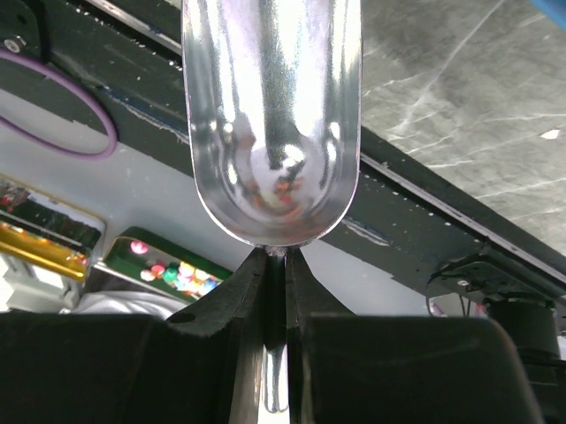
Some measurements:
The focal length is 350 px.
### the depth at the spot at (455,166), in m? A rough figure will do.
Depth: 0.26 metres.

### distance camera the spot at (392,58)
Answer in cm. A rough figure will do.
21 centimetres.

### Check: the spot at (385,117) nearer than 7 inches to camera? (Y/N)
N.

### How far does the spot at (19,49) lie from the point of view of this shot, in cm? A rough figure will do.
25 centimetres from the camera.

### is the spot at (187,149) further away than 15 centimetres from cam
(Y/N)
Y.

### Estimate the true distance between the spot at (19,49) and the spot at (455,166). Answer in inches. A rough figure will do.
About 13 inches, straight-line.

